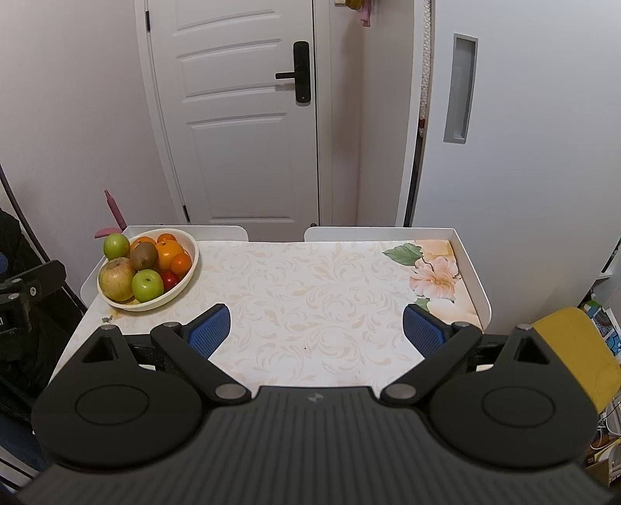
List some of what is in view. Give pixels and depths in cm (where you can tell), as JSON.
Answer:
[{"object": "kiwi", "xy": [143, 255], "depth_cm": 38.7}, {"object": "cream bowl", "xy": [191, 272], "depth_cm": 42.5}, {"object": "yellowish apple", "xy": [116, 278], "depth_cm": 36.8}, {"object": "yellow cushion", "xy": [577, 349]}, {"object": "white rimmed table", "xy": [472, 280], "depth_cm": 40.3}, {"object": "white cabinet", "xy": [523, 155], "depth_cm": 46.2}]

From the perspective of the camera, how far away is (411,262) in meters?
0.478

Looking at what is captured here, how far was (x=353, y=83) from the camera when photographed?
109.3 cm

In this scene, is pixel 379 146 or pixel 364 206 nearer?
pixel 379 146

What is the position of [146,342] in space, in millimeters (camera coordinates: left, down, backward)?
(55, 33, -80)

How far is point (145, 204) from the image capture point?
1.238 metres

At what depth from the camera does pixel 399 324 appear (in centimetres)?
38.2

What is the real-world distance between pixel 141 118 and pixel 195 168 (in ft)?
1.297

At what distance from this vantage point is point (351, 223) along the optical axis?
61.31 inches

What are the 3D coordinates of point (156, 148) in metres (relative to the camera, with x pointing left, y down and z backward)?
(0.812, -0.480, -1.279)

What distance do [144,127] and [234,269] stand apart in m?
1.137

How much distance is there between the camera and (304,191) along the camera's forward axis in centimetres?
144.3

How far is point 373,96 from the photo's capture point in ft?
2.612

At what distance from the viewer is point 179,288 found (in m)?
0.401

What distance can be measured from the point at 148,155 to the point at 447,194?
1326mm

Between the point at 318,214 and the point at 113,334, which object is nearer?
the point at 113,334

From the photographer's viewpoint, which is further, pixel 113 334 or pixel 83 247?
pixel 83 247

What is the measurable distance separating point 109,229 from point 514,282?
1.163 meters
